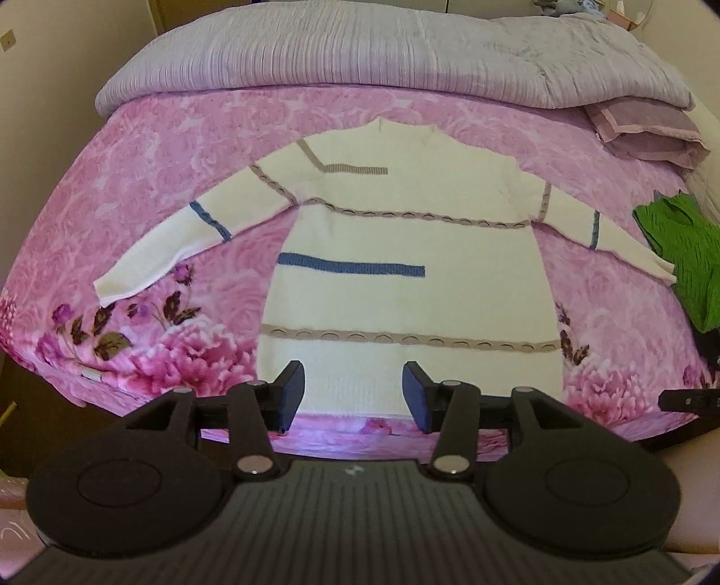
**What is the distance between the camera and the surface at column 411, row 332, in cm? Number only.**
46.7

**From where the camera stands, is the surface at column 153, row 99 or the surface at column 109, row 195 closer?**
surface at column 109, row 195

**Of the surface at column 156, row 115 and the surface at column 553, row 281, which one is farther from the camera?**
surface at column 156, row 115

